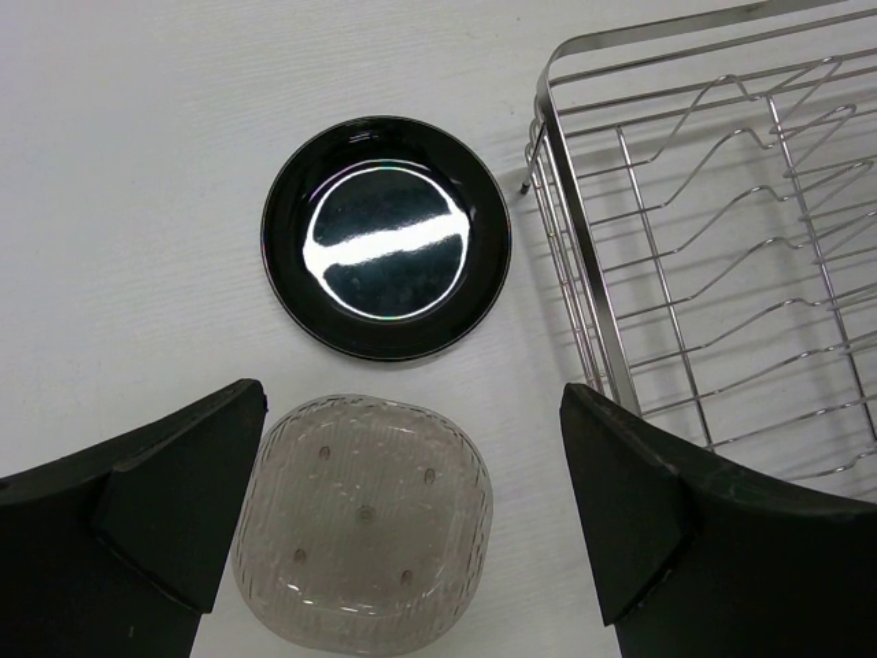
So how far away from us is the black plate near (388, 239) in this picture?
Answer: Maybe 33.3 centimetres.
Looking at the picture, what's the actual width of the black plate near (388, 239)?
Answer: Somewhere near 15.0 centimetres.
